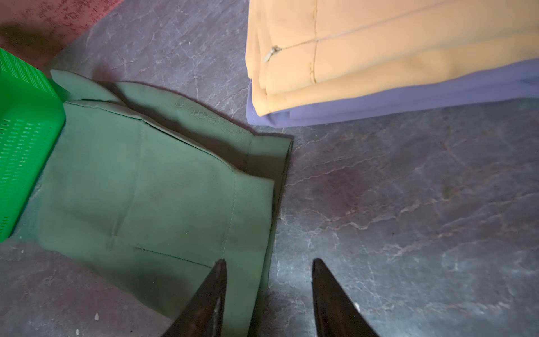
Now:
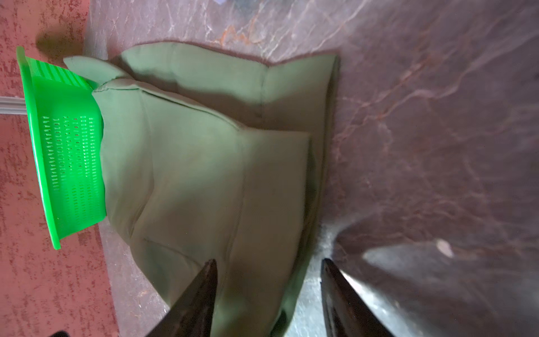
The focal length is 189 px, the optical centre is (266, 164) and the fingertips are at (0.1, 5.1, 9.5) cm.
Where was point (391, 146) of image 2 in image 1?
[338, 246]
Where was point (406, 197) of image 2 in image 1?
[342, 276]
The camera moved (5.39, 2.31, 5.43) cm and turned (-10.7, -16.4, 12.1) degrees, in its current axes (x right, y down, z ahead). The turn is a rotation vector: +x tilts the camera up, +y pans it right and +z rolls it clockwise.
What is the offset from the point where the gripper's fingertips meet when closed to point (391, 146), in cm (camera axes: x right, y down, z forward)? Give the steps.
Match in image 1: (338, 246)
Lens distortion: small, but non-square pixels can throw off triangulation
Depth ≈ 7.9 cm
Right of the camera = (x - centre x) * depth / focal length = (391 - 266) * 7.9 / 189 = 5.2 cm
Down from the camera = (y - centre y) * depth / focal length = (146 - 164) * 7.9 / 189 = -0.8 cm
Offset = (right, down, depth) - fingertips = (5.2, -0.8, 7.9) - (0.1, 5.1, 9.5) = (5.1, -5.9, -1.6) cm
Between the fingers? no
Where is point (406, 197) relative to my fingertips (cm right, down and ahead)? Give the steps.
Match in image 1: (342, 276)
Lens distortion: small, but non-square pixels can throw off triangulation
Depth ≈ 7.7 cm
Right of the camera ≈ 5.8 cm
Down from the camera ≈ 1.2 cm
Offset = (right, down, depth) - fingertips = (5.8, 1.2, 7.7) - (0.1, 5.1, 9.5) = (5.7, -3.9, -1.8) cm
Between the fingers? no
